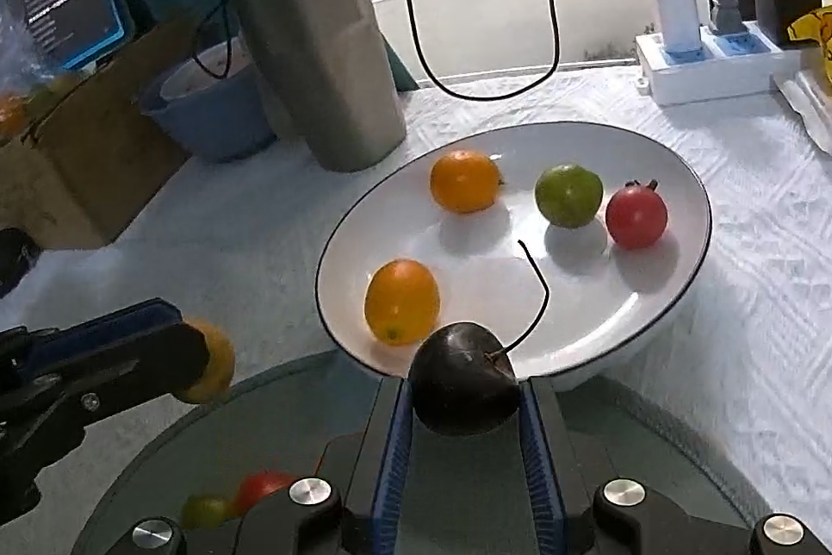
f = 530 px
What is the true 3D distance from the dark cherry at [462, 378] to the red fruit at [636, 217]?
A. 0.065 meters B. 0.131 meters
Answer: B
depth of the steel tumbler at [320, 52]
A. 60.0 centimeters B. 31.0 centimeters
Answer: B
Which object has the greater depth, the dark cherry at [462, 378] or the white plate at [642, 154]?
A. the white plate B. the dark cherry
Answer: A
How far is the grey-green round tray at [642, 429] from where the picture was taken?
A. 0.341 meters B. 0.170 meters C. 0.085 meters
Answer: B
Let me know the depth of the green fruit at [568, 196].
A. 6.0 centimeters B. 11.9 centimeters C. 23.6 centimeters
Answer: C
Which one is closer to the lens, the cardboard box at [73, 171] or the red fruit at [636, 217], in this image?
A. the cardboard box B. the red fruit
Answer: B
